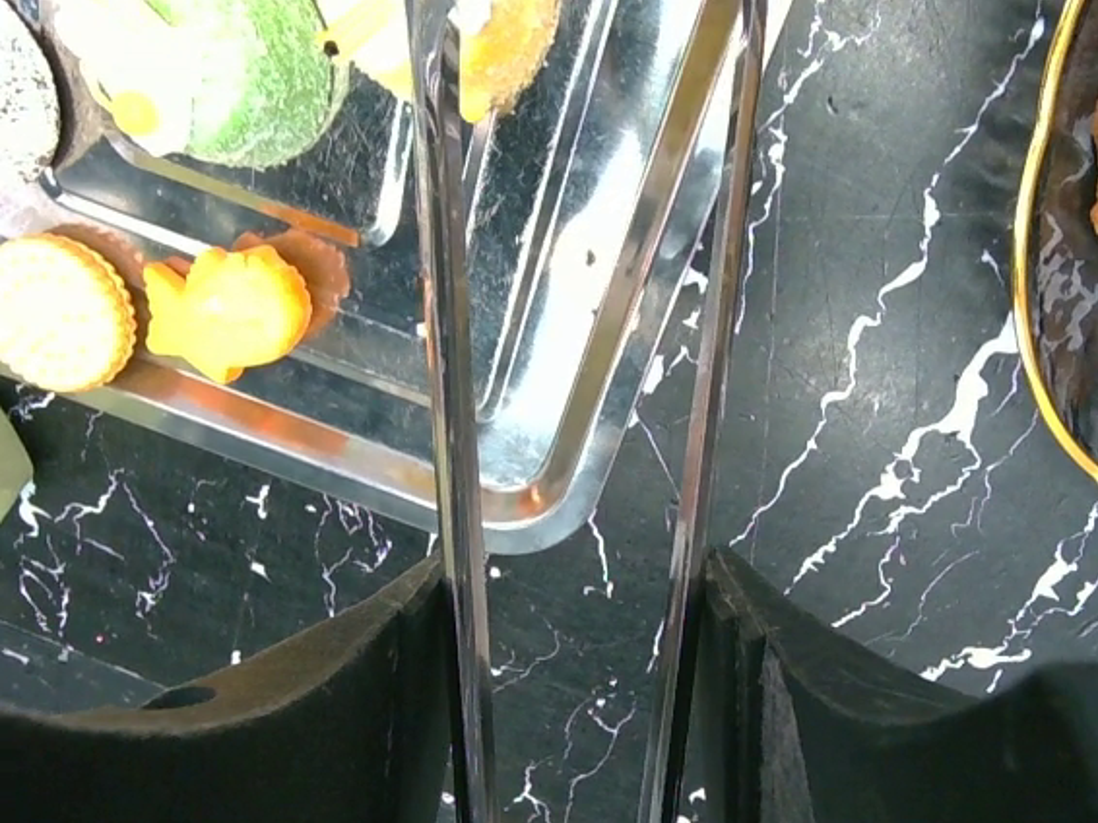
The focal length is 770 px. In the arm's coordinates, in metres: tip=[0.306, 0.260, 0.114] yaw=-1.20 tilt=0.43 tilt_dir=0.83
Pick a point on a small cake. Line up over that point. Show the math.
Small cake: pixel (66, 307)
Going straight down, the gripper lands at: (650, 375)
Offset right in the image ≈ -0.180 m
Offset up in the image ≈ 0.015 m
Image right, in the arm's axes = (cos(yaw), sin(yaw)) = (cos(-1.20), sin(-1.20)) = (0.362, -0.932)
Image up, in the arm's axes = (-sin(yaw), cos(yaw)) = (0.932, 0.362)
Move = offset right · image right + offset up · image up = -0.180 · (0.362, -0.932) + 0.015 · (0.932, 0.362) = (-0.051, 0.173) m
New position = tip + move = (0.306, 0.260) + (-0.051, 0.173) = (0.255, 0.433) m
Length of the move = √((-0.051)² + 0.173²) = 0.180 m
Lined up before moving (within 0.02 m)? 0.180 ≥ 0.02, so no
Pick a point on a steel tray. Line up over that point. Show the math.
Steel tray: pixel (592, 185)
Going straight down, the gripper lands at: (650, 375)
Offset right in the image ≈ -0.018 m
Offset up in the image ≈ 0.055 m
Image right, in the arm's axes = (cos(yaw), sin(yaw)) = (cos(-1.20), sin(-1.20)) = (0.362, -0.932)
Image up, in the arm's axes = (-sin(yaw), cos(yaw)) = (0.932, 0.362)
Move = offset right · image right + offset up · image up = -0.018 · (0.362, -0.932) + 0.055 · (0.932, 0.362) = (0.045, 0.037) m
New position = tip + move = (0.306, 0.260) + (0.045, 0.037) = (0.351, 0.297) m
Length of the move = √(0.045² + 0.037²) = 0.058 m
Lined up before moving (within 0.02 m)? 0.058 ≥ 0.02, so no
